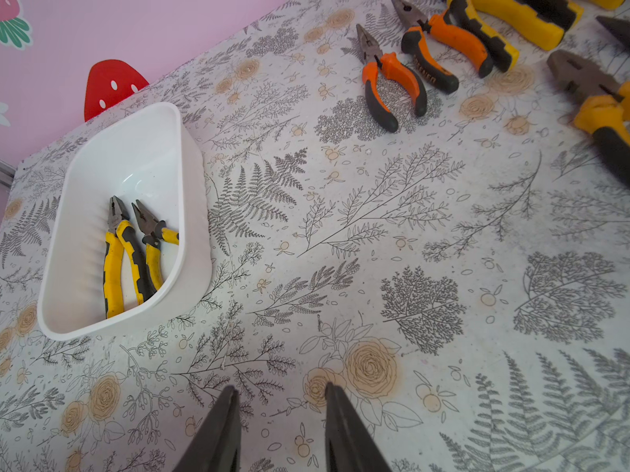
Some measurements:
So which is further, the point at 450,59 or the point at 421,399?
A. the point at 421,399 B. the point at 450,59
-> B. the point at 450,59
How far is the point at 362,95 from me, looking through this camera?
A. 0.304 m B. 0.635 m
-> A. 0.304 m
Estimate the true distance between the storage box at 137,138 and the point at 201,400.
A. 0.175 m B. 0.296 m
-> B. 0.296 m
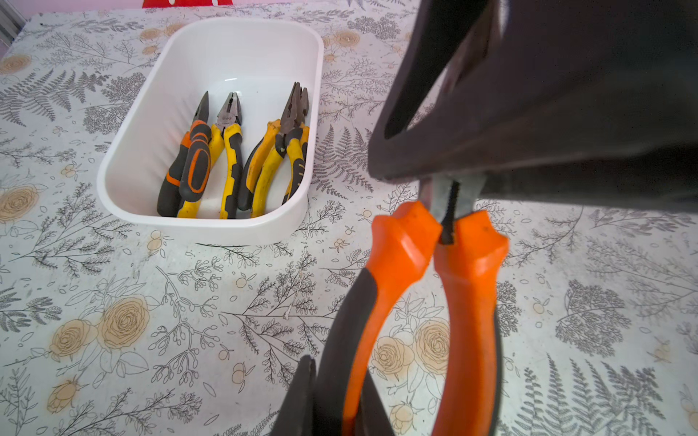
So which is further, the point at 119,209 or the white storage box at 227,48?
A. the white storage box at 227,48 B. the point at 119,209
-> A. the white storage box at 227,48
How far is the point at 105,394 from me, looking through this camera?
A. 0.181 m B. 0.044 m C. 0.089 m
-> A. 0.181 m
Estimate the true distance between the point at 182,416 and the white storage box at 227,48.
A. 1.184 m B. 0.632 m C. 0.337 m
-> C. 0.337 m
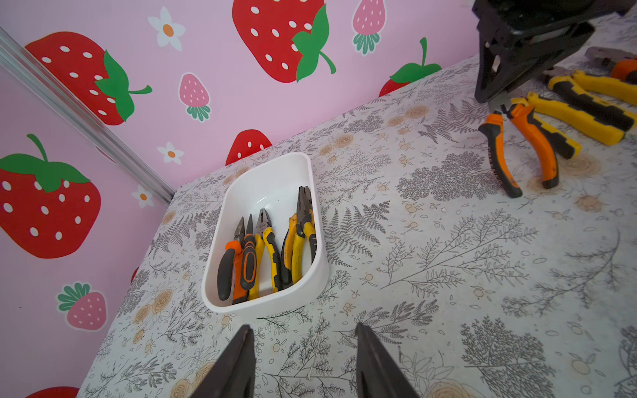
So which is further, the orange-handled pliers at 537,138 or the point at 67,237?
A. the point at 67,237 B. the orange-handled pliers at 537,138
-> A. the point at 67,237
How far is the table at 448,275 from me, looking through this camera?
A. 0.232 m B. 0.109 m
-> A. 0.232 m
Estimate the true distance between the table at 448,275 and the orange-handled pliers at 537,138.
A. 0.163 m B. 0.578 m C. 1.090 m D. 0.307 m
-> A. 0.163 m
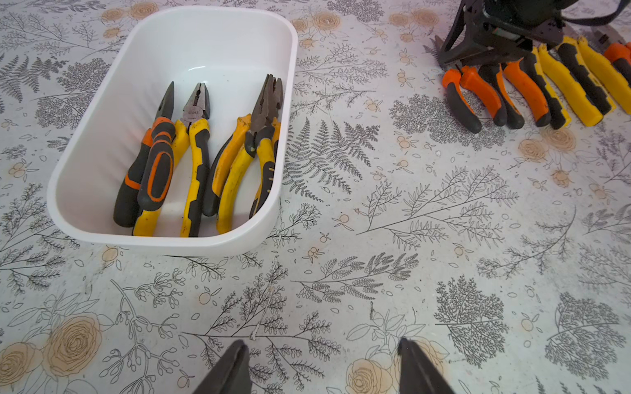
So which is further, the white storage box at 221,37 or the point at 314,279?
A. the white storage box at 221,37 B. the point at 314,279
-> A. the white storage box at 221,37
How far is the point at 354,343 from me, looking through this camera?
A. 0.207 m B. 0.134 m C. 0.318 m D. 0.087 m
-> A. 0.207 m
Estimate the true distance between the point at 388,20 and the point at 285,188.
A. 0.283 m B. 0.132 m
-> A. 0.283 m
